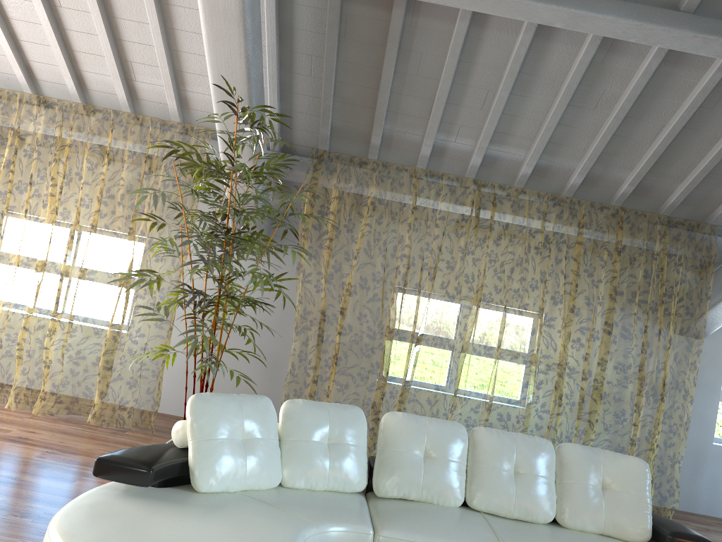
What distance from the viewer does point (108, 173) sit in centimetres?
1292

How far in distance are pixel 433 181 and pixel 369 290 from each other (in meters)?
2.29

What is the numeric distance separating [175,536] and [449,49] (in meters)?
3.45

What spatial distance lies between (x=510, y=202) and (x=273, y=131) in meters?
7.35

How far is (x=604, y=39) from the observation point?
13.4 feet

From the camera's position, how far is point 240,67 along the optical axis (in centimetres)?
403

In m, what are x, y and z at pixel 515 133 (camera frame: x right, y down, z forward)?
(1.21, -1.09, 4.93)

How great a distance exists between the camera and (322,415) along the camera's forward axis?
321cm

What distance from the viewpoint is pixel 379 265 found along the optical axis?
37.2ft

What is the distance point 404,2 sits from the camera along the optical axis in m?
4.02

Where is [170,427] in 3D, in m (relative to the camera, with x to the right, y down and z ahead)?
(-1.66, 1.36, 5.44)

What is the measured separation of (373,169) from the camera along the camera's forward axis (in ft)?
38.0

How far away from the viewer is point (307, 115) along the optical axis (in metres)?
5.13

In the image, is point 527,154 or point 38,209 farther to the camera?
point 38,209

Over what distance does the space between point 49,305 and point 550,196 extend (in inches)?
391

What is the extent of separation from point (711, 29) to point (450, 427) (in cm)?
279

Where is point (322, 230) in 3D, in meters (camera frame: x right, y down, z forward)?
(-0.73, -0.77, 11.89)

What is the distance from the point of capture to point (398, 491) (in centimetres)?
313

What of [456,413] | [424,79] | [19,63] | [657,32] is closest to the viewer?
[657,32]

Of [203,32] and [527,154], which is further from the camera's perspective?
[527,154]

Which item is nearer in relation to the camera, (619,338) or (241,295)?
(241,295)

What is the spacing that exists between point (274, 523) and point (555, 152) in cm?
373

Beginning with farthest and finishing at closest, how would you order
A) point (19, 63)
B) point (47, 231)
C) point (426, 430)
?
point (47, 231) → point (19, 63) → point (426, 430)
